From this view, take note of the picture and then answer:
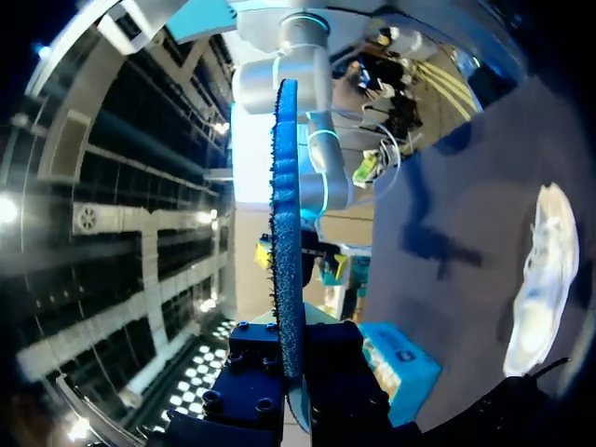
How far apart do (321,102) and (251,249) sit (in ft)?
7.576

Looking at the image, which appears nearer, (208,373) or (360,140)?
(360,140)

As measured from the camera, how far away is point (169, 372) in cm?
370.4

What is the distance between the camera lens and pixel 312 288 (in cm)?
252.2

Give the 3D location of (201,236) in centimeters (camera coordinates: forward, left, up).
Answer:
(579.7, 301.6, -25.3)

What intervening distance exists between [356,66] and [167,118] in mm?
4699

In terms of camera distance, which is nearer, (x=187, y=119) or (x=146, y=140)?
(x=146, y=140)

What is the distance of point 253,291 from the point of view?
8.453ft

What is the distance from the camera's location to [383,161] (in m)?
1.423

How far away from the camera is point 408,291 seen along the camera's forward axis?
59.5cm

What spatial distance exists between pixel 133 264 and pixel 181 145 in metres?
3.361

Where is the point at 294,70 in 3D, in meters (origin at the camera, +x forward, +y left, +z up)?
(0.249, 0.002, 0.261)

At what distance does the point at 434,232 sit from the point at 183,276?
593.2cm

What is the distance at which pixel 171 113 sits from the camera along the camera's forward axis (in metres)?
3.821

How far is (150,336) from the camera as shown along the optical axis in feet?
11.054

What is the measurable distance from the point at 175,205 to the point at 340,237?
4.469 meters

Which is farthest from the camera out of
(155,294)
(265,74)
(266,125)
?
(155,294)

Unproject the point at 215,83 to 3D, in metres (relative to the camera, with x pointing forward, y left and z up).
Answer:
(4.950, 2.736, 4.928)

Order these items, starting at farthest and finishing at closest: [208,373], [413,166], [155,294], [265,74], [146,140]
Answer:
1. [208,373]
2. [155,294]
3. [146,140]
4. [413,166]
5. [265,74]

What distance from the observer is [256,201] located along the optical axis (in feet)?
6.887

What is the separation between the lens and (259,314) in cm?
263.1

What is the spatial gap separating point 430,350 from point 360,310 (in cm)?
143.5

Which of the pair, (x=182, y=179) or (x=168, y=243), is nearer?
(x=168, y=243)
